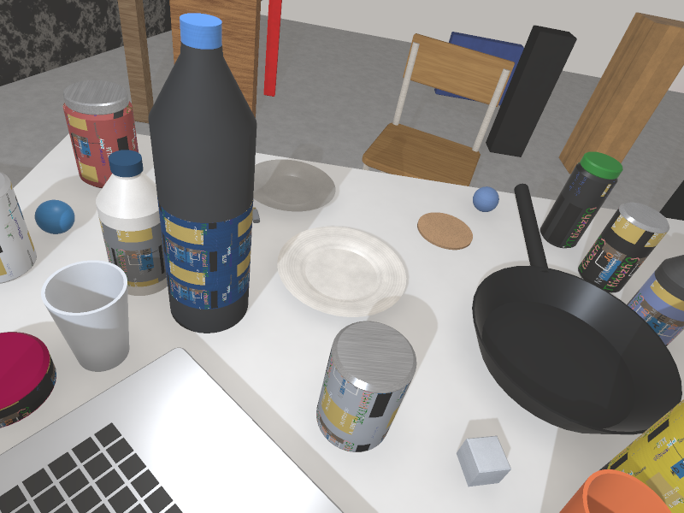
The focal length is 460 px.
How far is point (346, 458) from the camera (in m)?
0.434
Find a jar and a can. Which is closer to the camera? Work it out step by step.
Jar: at (98, 126), depth: about 60.5 cm
Can: at (364, 385), depth: about 37.0 cm
Depths: 37.0 < 60.5
Closer: can
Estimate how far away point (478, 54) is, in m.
1.850
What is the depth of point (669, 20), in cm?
262.2
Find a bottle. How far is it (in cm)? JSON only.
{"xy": [132, 224], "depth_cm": 47.0}
